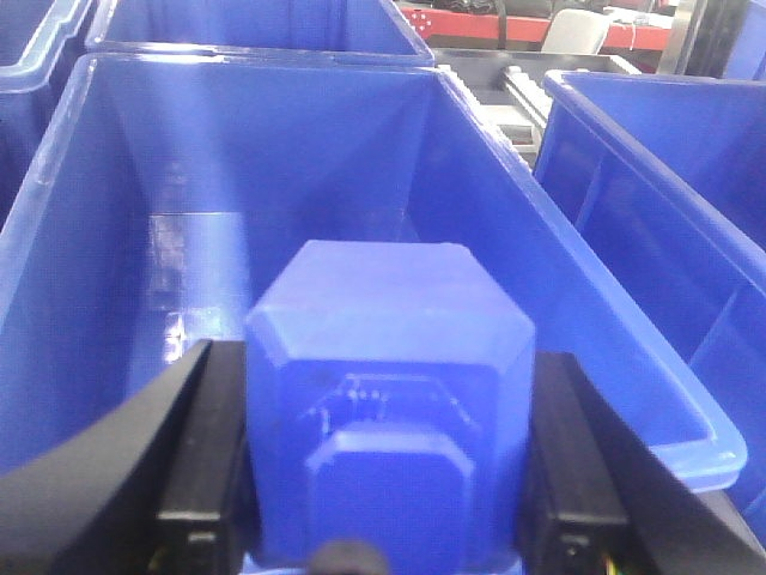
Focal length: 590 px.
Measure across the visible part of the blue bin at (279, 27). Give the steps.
Actual size ≈ 34.8 cm
Edges: (94, 19), (415, 33)
Size in pixels = √((415 - 94)² + (33 - 19)²) = 321 px
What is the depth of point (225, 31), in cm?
99.3
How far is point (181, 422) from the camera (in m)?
0.09
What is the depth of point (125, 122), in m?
0.56
